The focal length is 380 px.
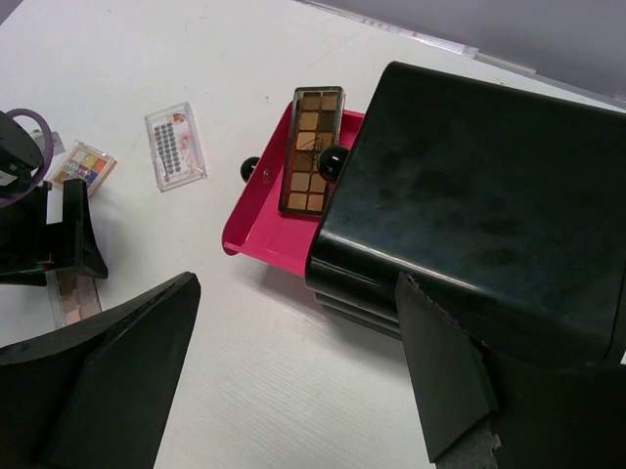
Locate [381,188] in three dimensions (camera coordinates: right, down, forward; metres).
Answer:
(0.046, -0.035, 0.257)

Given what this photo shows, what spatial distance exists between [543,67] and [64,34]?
2.372 feet

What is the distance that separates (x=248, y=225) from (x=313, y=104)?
0.137m

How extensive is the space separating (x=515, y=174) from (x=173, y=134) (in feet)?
1.426

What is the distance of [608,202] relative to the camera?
0.764 feet

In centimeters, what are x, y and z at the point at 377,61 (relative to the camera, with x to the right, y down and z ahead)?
(8.7, -24.4, 51.7)

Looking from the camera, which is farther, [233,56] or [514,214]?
[233,56]

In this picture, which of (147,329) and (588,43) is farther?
(588,43)

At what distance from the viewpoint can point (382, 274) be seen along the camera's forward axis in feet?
0.794

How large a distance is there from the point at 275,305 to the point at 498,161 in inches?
10.69

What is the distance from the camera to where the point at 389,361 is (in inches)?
15.52

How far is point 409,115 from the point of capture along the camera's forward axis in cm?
27.2

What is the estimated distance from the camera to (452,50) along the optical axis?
519 millimetres

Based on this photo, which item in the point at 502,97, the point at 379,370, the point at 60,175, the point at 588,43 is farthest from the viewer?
the point at 60,175

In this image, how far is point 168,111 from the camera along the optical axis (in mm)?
531

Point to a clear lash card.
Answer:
[176,145]

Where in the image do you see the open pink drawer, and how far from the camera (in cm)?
[256,230], 37.6 cm

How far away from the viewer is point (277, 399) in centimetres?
39.6

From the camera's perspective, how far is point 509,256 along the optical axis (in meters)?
0.230

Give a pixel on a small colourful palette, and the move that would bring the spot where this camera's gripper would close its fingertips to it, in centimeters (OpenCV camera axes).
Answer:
(83, 164), offset (-30.9, -12.0, 37.1)
